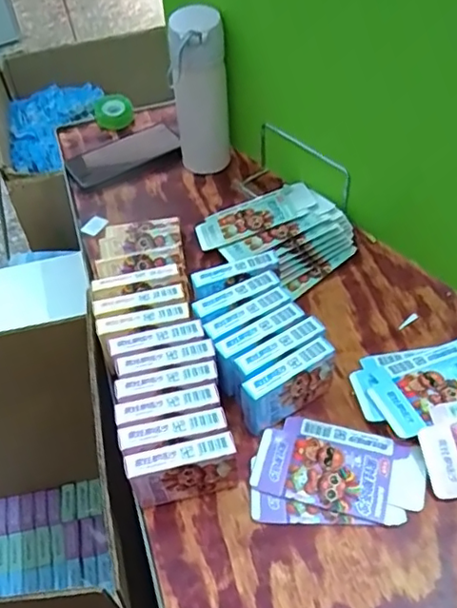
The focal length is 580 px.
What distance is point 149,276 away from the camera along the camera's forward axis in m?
0.610

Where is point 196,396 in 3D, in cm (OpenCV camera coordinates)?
(-2.8, 8.2, 50.7)

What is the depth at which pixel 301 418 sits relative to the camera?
0.557 metres

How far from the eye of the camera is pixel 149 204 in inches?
31.20

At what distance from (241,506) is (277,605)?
0.088 metres

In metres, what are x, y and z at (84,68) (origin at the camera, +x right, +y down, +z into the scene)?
(-0.308, -0.497, 1.273)

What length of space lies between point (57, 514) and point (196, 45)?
729mm

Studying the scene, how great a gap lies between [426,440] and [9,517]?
28.51 inches

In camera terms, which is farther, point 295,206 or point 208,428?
point 295,206

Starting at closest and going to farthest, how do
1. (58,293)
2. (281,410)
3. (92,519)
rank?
1. (281,410)
2. (92,519)
3. (58,293)

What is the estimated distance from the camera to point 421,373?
0.574 meters

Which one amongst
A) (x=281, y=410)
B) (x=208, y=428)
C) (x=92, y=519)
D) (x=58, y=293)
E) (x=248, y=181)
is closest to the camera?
(x=208, y=428)

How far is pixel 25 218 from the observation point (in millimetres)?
1061

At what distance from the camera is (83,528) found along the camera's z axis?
933 mm

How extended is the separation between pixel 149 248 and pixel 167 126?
0.312 meters

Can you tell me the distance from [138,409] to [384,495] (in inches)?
9.05

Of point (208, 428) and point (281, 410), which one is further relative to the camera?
point (281, 410)

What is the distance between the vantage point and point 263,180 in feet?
2.634

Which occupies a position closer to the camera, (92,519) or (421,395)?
(421,395)

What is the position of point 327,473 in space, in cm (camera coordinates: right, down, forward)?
(9.0, 15.4, 51.6)

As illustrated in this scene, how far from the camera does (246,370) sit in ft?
1.729

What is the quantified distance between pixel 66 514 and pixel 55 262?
0.437 metres

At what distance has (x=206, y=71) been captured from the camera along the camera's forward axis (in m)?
0.730
